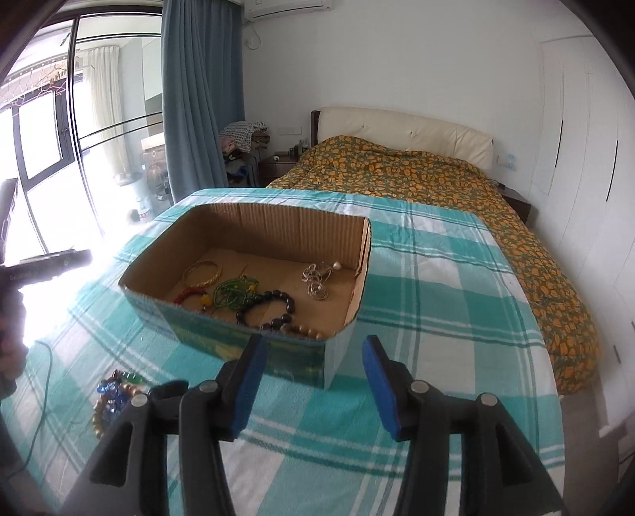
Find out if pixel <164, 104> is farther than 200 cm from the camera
Nope.
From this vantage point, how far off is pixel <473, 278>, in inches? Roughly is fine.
Approx. 14 in.
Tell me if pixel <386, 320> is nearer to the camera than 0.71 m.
Yep.
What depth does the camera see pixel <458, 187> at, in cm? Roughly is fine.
Approx. 156 cm.
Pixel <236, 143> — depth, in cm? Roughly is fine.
Approx. 195 cm.
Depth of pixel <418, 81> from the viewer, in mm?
Approx. 1531 mm.
